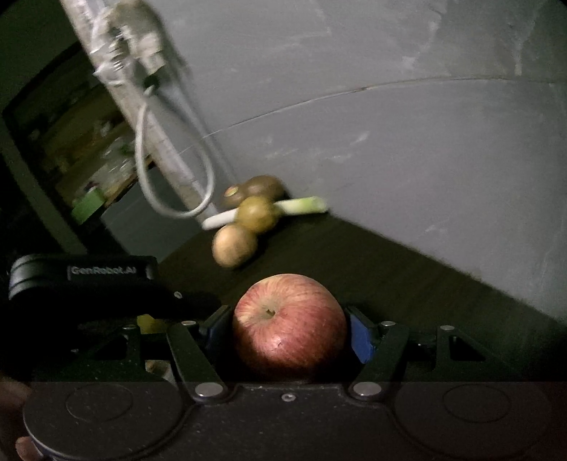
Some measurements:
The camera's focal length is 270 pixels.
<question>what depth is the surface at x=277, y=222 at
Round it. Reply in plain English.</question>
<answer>I'd estimate 36 centimetres.</answer>
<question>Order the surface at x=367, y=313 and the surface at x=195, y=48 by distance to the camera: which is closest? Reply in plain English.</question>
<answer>It looks like the surface at x=367, y=313 is nearer.</answer>
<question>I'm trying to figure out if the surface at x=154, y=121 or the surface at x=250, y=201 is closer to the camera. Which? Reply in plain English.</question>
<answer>I'd say the surface at x=250, y=201.</answer>
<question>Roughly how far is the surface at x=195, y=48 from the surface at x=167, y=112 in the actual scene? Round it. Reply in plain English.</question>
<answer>Just about 35 centimetres.</answer>
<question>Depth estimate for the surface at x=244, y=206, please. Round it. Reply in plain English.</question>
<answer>I'd estimate 35 centimetres.</answer>
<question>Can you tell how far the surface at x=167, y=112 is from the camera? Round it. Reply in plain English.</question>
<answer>Roughly 64 centimetres from the viewpoint.</answer>
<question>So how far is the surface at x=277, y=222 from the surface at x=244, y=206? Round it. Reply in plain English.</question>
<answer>roughly 5 centimetres</answer>
